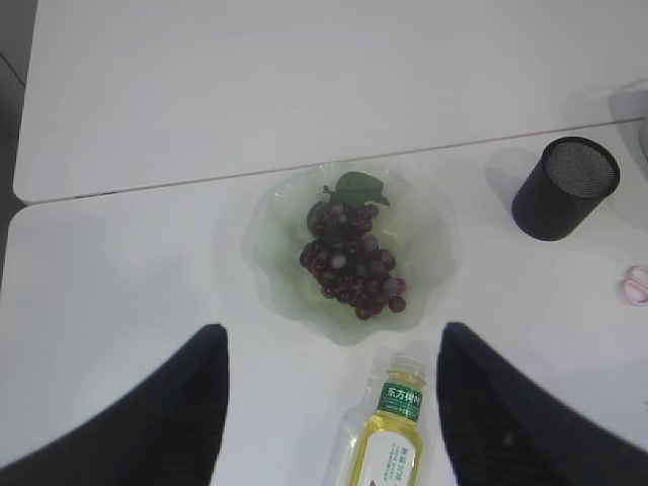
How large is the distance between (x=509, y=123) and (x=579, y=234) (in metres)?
0.182

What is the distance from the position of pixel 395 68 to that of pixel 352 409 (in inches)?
19.11

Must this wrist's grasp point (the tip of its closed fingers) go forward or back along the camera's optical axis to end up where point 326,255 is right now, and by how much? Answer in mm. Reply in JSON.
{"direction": "forward", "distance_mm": 405}

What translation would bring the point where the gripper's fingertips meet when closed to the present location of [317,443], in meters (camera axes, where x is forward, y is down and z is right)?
(0.389, 0.190, -0.010)

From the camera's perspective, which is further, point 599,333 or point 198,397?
point 599,333

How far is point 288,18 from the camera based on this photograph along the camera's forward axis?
0.788 m

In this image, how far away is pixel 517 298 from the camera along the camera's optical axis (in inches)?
22.84

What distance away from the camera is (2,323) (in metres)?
0.565

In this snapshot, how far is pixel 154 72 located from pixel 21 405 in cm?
47.0

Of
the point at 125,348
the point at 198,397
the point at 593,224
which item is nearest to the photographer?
the point at 198,397

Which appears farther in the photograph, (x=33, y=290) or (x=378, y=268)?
(x=33, y=290)

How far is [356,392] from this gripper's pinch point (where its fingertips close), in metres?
0.438

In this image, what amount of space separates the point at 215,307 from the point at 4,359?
23.0 centimetres

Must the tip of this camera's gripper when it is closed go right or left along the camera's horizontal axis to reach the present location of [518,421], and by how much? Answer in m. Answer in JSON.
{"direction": "right", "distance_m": 0.028}

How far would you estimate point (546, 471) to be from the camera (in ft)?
0.217

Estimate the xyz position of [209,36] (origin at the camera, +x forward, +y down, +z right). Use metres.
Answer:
(0.770, -0.291, -0.178)

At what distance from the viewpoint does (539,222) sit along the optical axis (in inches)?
23.19

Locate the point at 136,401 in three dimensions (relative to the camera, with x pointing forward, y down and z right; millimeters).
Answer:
(84, 29, -31)

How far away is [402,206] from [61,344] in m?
0.417

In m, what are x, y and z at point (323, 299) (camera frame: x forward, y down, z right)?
(0.565, 0.083, -0.001)

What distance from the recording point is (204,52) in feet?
2.482

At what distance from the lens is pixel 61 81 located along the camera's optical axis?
73.0 cm

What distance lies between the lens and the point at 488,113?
2.308 feet

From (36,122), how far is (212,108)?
24.1cm

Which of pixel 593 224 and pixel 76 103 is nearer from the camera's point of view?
pixel 593 224

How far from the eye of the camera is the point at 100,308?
0.573 meters

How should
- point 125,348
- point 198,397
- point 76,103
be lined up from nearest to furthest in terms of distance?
point 198,397 < point 125,348 < point 76,103
